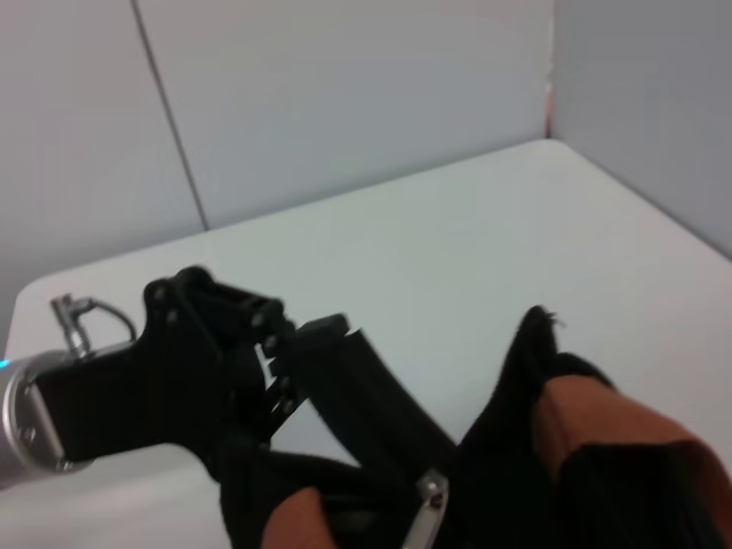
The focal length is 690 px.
(1) Tell me the distance between the camera and the point at x=464, y=42. (Unit: centimetres)
Solution: 66.8 cm.
(2) Depth reading at the point at x=310, y=122? (Unit: centimetres)
Solution: 66.0 cm.
(3) I want to know how far the point at x=95, y=212 is from the camera. (Unit: centimetres)
Solution: 64.4 cm.
(4) Which of the point at x=353, y=144 and the point at x=469, y=373 is the camera farther from?
Solution: The point at x=353, y=144.
(5) I'd like the distance from the camera to the point at x=706, y=328. (Unit: centimetres)
Solution: 47.8 cm.
(6) Range to the point at x=692, y=265? (Unit: centimetres)
Solution: 53.9 cm.
(7) How far do you reckon the point at x=692, y=265 is from the point at x=310, y=122? (Unit: centimetres)
Solution: 35.7 cm.
